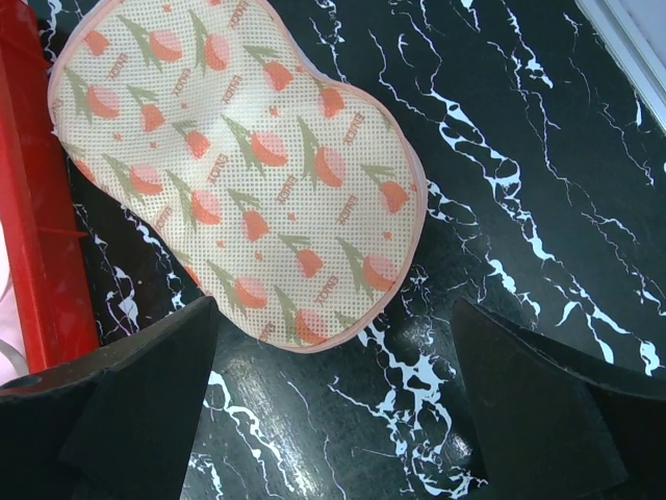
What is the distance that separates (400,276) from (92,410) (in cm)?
22.0

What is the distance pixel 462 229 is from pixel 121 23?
1.003 feet

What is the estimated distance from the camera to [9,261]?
26.0 cm

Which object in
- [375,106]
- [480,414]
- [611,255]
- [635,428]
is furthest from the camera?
[611,255]

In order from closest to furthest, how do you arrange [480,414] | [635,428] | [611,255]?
[635,428] < [480,414] < [611,255]

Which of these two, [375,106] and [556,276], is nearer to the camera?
[375,106]

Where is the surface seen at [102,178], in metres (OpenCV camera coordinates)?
(-0.177, -0.057, 0.304)

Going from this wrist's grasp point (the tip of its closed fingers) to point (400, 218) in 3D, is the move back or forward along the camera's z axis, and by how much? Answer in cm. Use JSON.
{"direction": "forward", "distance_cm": 12.3}

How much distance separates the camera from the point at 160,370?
102 millimetres

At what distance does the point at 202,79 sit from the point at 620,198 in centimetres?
32.0

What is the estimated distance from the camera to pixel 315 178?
293 millimetres

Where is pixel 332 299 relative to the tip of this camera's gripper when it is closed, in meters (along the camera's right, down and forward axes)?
(-0.002, 0.013, 0.142)

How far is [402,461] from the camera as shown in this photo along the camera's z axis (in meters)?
0.31

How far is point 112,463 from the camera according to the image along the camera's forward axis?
0.263ft

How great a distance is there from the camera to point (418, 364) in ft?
1.01

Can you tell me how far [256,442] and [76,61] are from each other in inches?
12.79

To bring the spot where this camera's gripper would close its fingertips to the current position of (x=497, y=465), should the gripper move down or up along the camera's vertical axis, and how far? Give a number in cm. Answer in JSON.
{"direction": "down", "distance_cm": 3.7}

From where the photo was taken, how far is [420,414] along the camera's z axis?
1.009 ft

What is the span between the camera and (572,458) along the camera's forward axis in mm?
74

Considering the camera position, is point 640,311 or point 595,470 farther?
point 640,311

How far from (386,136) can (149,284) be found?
22.2 centimetres

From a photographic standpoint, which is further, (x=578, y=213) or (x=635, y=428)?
(x=578, y=213)

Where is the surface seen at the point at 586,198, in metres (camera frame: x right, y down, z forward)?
(0.185, -0.042, 0.299)

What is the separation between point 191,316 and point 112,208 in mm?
262

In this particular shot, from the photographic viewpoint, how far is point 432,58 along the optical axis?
1.029 feet

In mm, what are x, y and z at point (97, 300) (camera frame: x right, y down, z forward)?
(-200, 38, 336)

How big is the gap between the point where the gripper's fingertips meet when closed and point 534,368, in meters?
0.08
